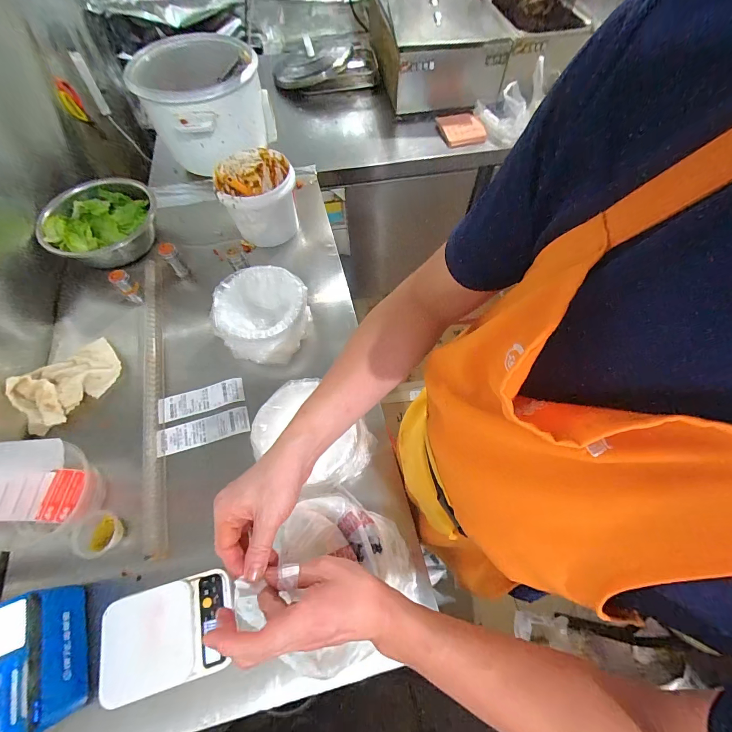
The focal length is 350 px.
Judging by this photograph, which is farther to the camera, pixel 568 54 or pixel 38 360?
pixel 568 54

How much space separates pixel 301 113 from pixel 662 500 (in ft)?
4.72

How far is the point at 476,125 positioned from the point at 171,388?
1.15 metres

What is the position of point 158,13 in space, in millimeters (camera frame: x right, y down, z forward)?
(-697, -1187, 1169)

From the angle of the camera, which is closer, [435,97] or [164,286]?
[164,286]

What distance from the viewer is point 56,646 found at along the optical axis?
0.49 meters

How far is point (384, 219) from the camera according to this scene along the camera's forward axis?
1.25 metres

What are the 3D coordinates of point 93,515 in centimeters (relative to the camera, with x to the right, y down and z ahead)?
(-47.1, 25.7, 59.9)

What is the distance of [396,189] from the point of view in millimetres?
1144

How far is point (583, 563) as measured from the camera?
0.24m

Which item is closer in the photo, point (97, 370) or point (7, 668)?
point (7, 668)

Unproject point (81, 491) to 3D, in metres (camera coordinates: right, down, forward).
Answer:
(-0.485, 0.214, 0.593)

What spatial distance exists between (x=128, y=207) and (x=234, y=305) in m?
0.45

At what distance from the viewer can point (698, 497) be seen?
0.17m

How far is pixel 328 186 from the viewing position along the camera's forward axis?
42.55 inches

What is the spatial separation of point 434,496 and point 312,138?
1409 millimetres

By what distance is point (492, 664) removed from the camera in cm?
29.5

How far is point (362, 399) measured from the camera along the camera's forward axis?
0.40 m

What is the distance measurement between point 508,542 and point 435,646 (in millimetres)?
115

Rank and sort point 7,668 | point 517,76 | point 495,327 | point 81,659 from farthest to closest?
point 517,76 > point 81,659 > point 7,668 > point 495,327

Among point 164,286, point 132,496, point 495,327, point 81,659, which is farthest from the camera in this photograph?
point 164,286

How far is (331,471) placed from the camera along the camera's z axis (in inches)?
21.69

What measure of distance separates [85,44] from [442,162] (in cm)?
121.4
